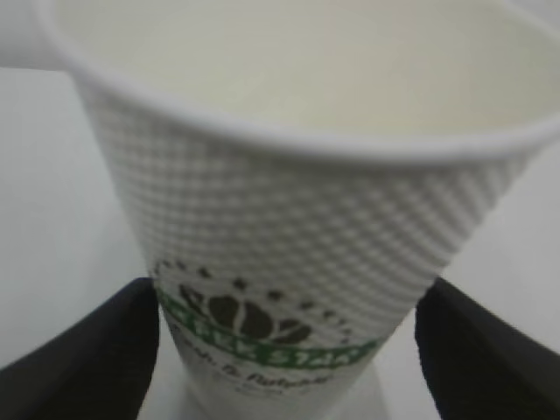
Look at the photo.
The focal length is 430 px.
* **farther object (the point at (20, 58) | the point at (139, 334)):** the point at (20, 58)
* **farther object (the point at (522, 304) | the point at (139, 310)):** the point at (522, 304)
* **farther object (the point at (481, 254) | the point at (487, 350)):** the point at (481, 254)
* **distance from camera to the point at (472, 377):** 8.4 centimeters
